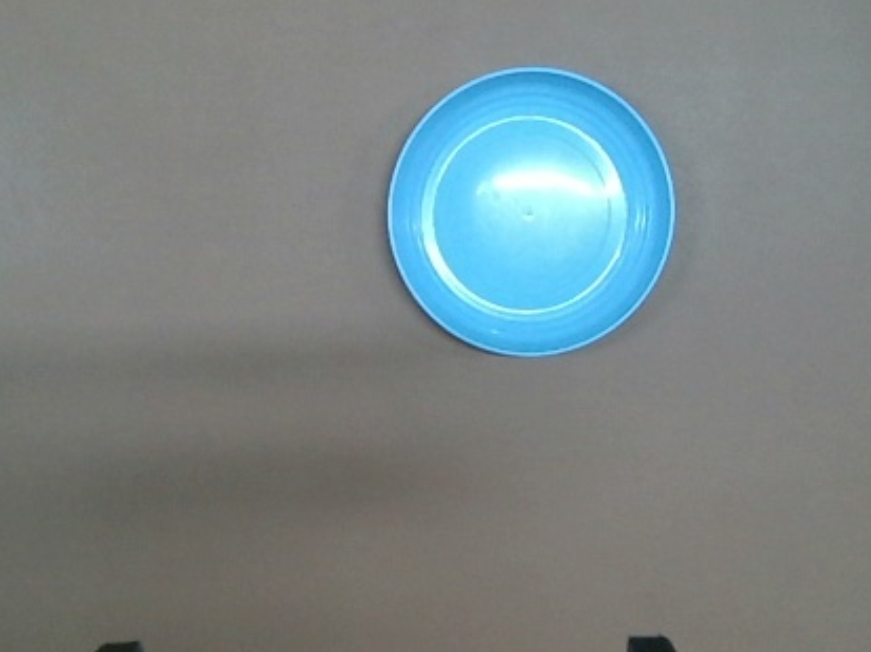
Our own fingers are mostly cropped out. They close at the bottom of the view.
Measure how far the blue plate located at column 530, row 207 sits above or below the gripper's centerline in the wrist view.
=> 11.4 centimeters up
Side of the blue plate located at column 530, row 207 with respect to the end effector: left or right?
=> right
What's the distance from my viewpoint to the blue plate located at column 530, row 207?
=> 57.7 centimeters
